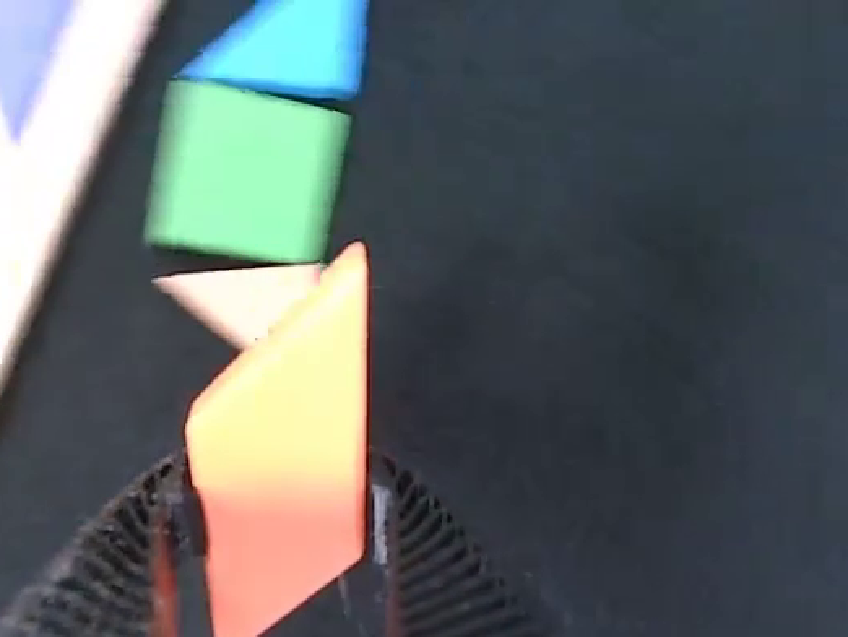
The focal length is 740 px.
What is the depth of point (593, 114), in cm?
19.2
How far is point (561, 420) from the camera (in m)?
0.197
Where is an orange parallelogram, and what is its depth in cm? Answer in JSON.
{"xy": [276, 429], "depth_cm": 11.8}
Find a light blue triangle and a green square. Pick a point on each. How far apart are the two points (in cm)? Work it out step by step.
Light blue triangle: pixel (288, 47), depth ≈ 16.9 cm
Green square: pixel (247, 161), depth ≈ 17.1 cm
Offset in the image plane ≈ 2.7 cm
Depth offset = 17.1 − 16.9 = 0.2 cm
Total distance = √(offset in the image plane² + depth offset²) = √(2.7² + 0.2²) = 2.7 cm
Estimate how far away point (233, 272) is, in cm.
17.3
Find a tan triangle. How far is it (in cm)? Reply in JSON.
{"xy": [241, 301], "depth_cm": 17.4}
